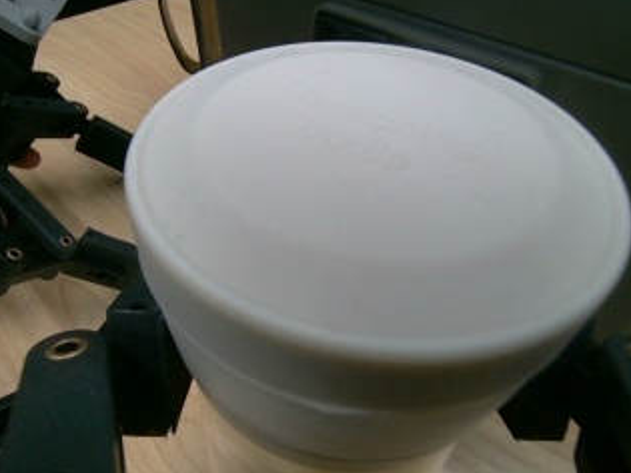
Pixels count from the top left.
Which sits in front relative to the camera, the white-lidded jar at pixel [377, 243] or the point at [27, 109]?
The white-lidded jar at pixel [377, 243]
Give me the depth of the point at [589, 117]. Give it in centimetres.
About 10.6 cm
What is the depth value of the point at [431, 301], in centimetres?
About 4.9 cm
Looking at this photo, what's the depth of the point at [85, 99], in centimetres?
About 28.1 cm
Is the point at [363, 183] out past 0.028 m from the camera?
Yes
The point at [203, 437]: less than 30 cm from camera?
Yes
